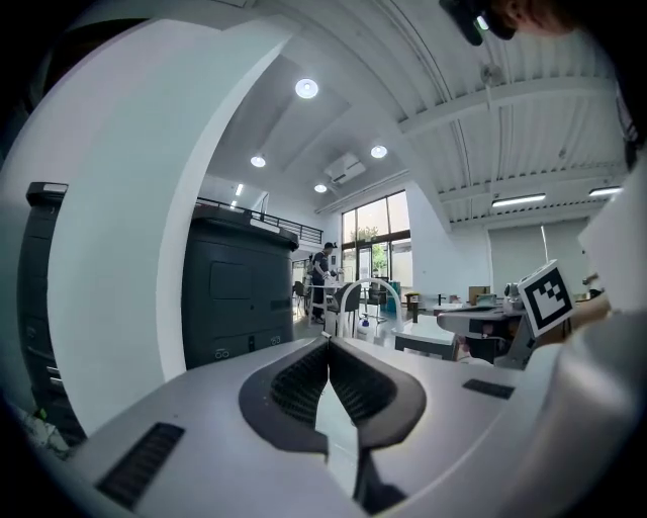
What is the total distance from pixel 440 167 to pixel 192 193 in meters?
3.044

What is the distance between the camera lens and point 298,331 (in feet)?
8.105

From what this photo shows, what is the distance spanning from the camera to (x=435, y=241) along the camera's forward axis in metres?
3.992

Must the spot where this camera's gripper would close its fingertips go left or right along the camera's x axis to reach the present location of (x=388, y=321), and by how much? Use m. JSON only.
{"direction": "right", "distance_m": 1.370}

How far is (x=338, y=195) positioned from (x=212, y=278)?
22.047 feet

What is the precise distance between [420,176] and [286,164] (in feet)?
16.253

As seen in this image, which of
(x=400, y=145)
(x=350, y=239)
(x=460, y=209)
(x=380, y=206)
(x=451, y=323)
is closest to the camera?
(x=451, y=323)

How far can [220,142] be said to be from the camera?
12.318 ft

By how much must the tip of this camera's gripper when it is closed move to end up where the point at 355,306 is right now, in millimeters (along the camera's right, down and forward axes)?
(442, 614, 2081)

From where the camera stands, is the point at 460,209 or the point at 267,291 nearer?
the point at 267,291

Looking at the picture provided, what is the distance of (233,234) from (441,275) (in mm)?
4985

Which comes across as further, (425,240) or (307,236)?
(307,236)

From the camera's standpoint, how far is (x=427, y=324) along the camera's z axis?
1.050 meters

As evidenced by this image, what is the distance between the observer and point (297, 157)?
4.762 metres

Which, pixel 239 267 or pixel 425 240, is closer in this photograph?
pixel 239 267

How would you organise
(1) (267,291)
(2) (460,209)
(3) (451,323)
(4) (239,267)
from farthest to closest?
(2) (460,209)
(1) (267,291)
(4) (239,267)
(3) (451,323)

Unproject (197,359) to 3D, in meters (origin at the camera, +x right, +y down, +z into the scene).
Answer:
(-0.400, 0.311, 0.347)

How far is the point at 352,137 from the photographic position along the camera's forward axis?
12.675ft

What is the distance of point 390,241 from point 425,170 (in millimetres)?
3505

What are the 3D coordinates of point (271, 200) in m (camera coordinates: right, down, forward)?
(-2.213, -2.499, 5.896)

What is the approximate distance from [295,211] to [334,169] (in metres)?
2.537

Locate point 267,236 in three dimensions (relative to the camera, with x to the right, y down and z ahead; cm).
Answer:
(-23.1, -10.0, 58.7)

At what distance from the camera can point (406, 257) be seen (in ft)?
15.627

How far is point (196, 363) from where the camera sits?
1.122ft

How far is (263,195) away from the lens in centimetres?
576.5

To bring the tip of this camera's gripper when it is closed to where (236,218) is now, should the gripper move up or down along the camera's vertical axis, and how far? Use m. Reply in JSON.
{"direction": "up", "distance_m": 0.193}

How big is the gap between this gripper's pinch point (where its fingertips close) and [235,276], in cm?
49.3
